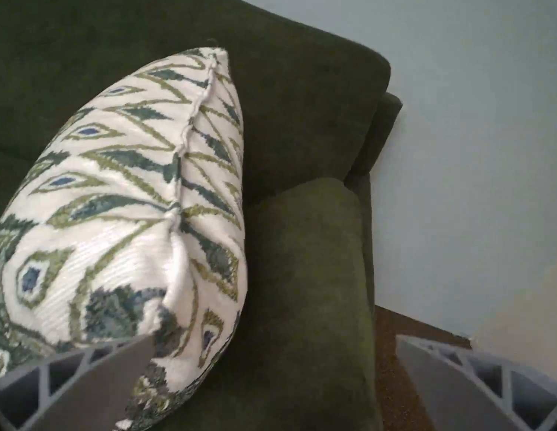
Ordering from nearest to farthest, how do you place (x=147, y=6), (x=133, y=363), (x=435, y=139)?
1. (x=133, y=363)
2. (x=147, y=6)
3. (x=435, y=139)

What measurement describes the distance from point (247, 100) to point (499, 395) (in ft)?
2.184

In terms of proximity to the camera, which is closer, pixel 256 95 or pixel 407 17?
pixel 256 95

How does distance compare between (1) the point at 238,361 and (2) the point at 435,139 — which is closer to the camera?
(1) the point at 238,361

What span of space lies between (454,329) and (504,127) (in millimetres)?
907

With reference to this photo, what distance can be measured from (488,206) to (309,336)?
103.4 centimetres

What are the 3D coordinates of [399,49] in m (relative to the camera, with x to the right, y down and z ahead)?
(0.320, -0.440, 0.942)

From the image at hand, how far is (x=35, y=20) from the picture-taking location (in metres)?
0.665

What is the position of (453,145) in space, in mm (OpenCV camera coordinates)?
(519, -213, 1058)

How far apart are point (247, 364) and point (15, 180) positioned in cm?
65.2

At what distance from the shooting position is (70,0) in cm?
66.0

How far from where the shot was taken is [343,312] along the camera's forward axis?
0.391 metres

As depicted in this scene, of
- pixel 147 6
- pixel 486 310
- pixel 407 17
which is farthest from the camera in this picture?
pixel 486 310

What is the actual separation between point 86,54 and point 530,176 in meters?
1.223

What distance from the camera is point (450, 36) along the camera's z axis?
894mm

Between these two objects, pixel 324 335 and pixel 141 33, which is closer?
pixel 324 335

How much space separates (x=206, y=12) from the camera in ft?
2.184

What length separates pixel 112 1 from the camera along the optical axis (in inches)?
26.04

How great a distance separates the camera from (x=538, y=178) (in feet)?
3.436

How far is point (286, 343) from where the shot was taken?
35.3 cm

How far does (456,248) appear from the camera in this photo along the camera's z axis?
1260mm

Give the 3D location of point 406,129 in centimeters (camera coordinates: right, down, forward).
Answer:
(37.8, -25.6, 106.1)

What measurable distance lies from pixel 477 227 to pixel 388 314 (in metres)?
0.523
